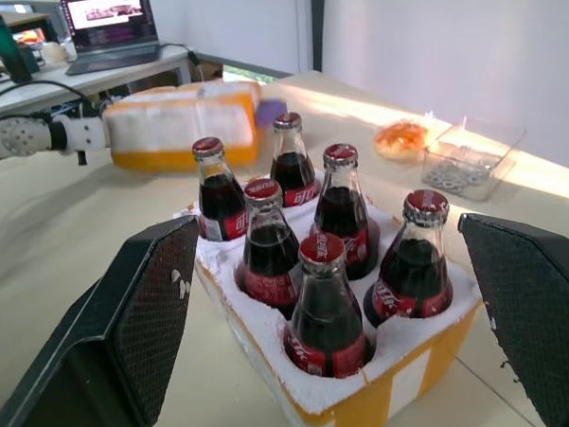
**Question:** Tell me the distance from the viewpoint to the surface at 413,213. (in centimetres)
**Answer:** 24.0

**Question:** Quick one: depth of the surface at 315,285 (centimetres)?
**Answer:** 21.7

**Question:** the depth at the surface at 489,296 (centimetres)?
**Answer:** 8.9

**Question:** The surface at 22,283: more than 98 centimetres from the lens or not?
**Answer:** no

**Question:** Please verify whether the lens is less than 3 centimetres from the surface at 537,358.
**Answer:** no

